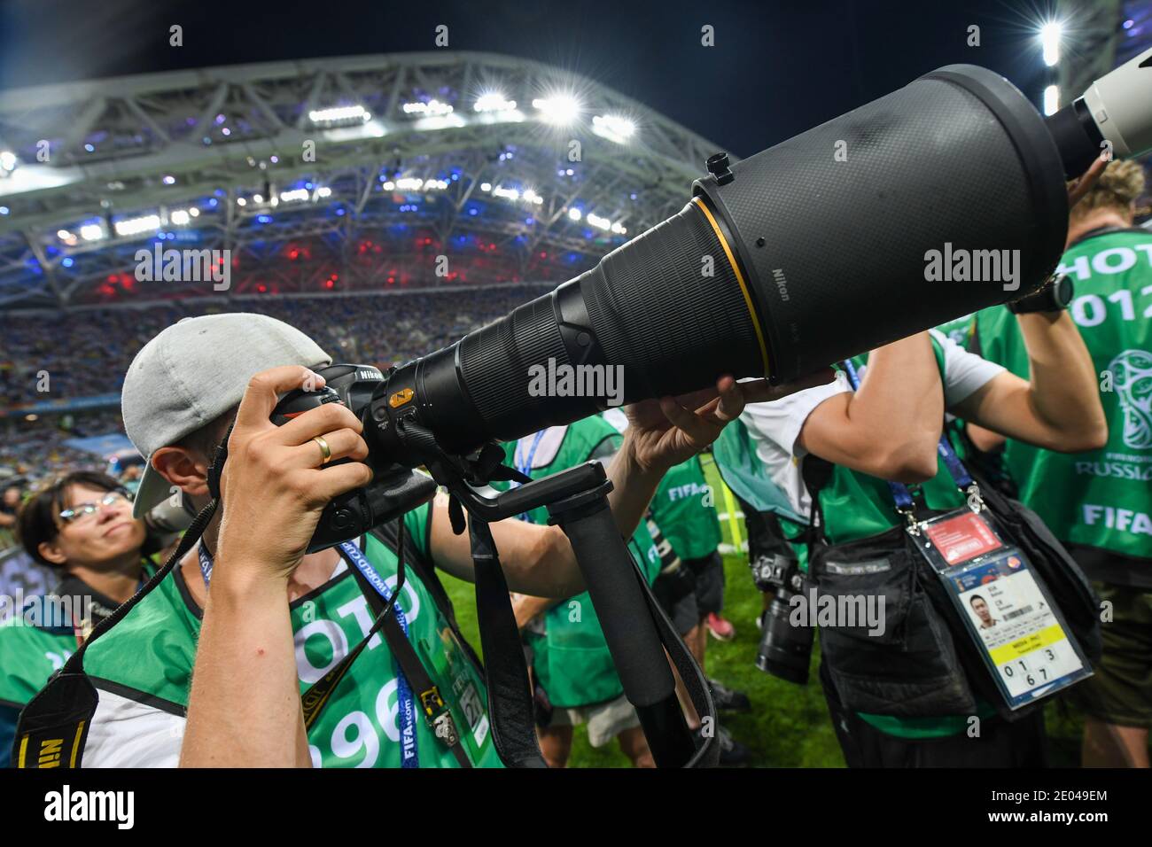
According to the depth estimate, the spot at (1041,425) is 891 millimeters from the camera.
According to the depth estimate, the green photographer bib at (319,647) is 687 millimeters from the camera.
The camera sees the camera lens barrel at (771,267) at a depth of 525 millimeters.
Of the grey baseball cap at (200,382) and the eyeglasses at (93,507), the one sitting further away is the eyeglasses.
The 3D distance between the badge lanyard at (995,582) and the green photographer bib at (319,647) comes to 725 millimeters.
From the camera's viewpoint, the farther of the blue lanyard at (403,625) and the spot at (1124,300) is the spot at (1124,300).
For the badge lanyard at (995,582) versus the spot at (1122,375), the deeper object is the spot at (1122,375).
